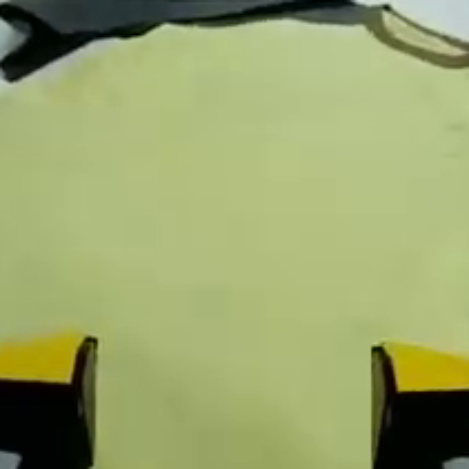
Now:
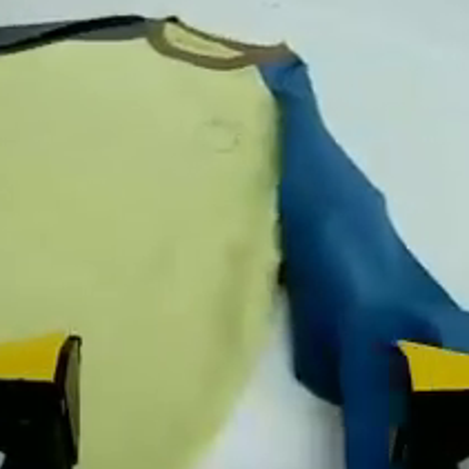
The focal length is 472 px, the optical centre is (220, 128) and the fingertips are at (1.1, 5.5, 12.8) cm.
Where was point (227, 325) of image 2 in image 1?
out of view
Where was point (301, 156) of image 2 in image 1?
out of view
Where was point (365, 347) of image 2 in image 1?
out of view
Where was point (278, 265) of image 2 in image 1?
out of view
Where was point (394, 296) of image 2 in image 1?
out of view
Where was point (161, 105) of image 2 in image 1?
[388, 98]
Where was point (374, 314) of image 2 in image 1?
out of view
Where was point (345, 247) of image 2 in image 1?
out of view
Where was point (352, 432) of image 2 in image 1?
out of view
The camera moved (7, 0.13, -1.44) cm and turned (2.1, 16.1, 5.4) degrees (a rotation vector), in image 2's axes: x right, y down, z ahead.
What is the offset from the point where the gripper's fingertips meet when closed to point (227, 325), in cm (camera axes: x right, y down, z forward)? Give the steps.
Same point in image 1: out of view, so can't triangulate
Estimated depth ≈ 19.5 cm
Right of the camera ≈ 0.3 cm
Down from the camera ≈ 8.7 cm
Offset = (right, down, depth) − fingertips = (0.3, 8.7, 19.5) − (1.1, 5.5, 12.8) = (-0.8, 3.2, 6.7) cm
If I closed now, would that point be between the fingertips? no
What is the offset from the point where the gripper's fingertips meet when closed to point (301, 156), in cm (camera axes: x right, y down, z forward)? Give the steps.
Same point in image 1: out of view, so can't triangulate
Estimated depth ≈ 27.1 cm
Right of the camera = (x − centre x) × depth / focal length = (301 − 220) × 27.1 / 472 = 4.7 cm
Down from the camera = (y − centre y) × depth / focal length = (156 − 128) × 27.1 / 472 = 1.6 cm
Offset = (right, down, depth) − fingertips = (4.7, 1.6, 27.1) − (1.1, 5.5, 12.8) = (3.6, -3.9, 14.3) cm
If I closed now, would that point be between the fingertips? no
